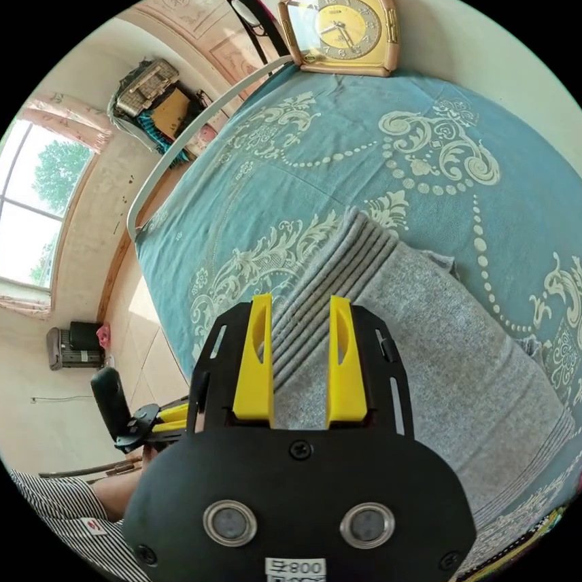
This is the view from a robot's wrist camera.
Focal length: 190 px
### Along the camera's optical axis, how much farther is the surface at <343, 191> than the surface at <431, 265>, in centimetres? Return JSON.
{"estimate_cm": 8.3}

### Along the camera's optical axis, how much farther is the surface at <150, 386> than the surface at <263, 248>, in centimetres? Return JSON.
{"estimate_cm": 105.5}

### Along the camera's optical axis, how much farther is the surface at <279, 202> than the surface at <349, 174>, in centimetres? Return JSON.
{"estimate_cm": 4.7}

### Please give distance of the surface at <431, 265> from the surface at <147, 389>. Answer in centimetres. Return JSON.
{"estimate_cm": 219.2}

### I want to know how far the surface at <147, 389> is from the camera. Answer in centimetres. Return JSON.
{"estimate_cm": 138.2}

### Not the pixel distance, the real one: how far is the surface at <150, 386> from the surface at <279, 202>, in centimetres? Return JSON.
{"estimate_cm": 196.8}

